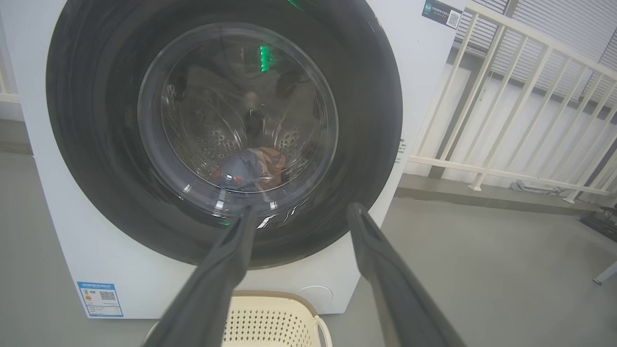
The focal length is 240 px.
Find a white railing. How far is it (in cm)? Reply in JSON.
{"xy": [547, 150], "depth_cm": 171.9}
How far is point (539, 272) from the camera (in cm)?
102.6
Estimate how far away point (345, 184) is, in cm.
40.7
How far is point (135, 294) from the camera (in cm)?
46.5
